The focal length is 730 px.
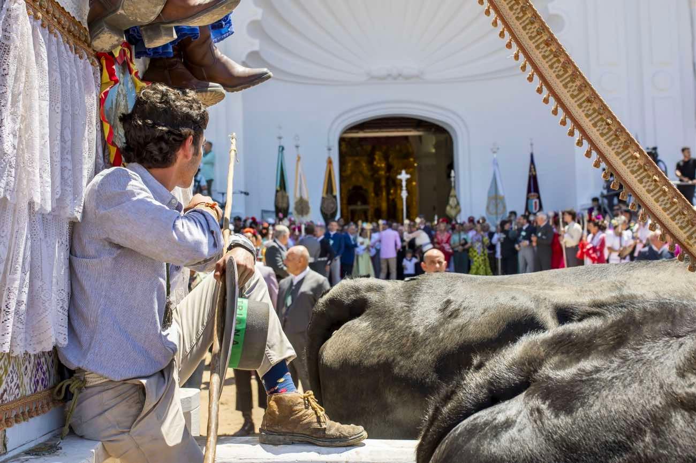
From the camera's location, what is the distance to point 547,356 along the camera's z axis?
1992 millimetres

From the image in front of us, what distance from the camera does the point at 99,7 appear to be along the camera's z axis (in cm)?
266

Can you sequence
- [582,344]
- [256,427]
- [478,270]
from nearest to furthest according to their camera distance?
[582,344] → [256,427] → [478,270]

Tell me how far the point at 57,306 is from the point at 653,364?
5.58 feet

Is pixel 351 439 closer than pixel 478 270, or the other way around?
pixel 351 439

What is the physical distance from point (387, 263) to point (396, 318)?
13.1 metres

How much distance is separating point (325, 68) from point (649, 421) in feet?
63.1

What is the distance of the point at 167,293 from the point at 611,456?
148 centimetres

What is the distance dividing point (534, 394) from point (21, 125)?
1.60 m

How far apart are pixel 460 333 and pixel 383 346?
1.17 ft

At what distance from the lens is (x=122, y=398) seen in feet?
7.33

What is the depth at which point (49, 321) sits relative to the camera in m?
2.15

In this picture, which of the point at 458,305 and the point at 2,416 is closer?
the point at 2,416

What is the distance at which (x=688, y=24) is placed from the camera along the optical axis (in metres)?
18.2

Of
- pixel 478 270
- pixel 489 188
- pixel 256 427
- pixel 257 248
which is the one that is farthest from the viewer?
pixel 489 188

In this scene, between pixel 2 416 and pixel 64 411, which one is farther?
pixel 64 411

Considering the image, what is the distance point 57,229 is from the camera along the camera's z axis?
2.27 metres

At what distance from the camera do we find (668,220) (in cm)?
302

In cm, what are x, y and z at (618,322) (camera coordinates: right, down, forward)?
(80, 27, 214)

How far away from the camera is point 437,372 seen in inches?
111

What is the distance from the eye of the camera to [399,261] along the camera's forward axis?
647 inches

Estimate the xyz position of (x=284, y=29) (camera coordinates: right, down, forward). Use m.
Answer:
(-1.74, -5.50, 19.78)

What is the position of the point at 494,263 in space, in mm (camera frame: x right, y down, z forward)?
(3300, 718, 16375)
